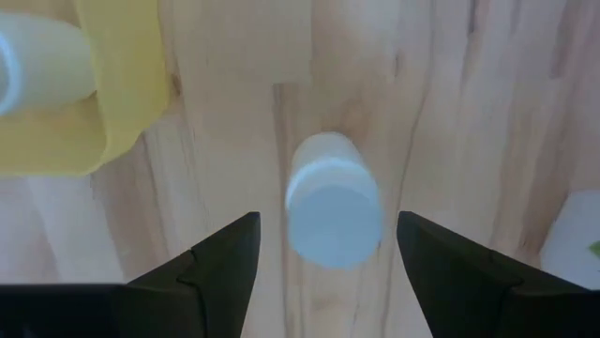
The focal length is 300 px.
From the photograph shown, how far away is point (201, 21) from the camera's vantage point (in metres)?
0.153

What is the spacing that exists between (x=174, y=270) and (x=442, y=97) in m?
0.153

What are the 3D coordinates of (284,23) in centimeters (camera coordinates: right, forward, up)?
(-0.9, 15.2, 7.4)

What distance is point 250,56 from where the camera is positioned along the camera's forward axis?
158 millimetres

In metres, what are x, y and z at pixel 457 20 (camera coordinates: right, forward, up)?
(0.076, 0.149, 0.075)

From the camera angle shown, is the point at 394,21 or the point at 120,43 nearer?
the point at 120,43

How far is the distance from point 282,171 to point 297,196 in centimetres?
6.7

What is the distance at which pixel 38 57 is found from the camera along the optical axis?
120 mm

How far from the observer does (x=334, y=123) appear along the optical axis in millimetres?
169

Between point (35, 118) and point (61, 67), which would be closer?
point (61, 67)

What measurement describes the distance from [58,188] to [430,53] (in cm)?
23.0

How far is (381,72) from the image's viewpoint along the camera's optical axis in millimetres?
159

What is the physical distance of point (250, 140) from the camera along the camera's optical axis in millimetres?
173

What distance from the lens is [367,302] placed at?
0.209 m

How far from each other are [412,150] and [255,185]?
0.093 m

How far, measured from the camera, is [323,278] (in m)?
0.204

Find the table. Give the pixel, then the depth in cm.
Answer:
[450, 112], 16.4 cm

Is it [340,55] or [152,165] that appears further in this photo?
[152,165]
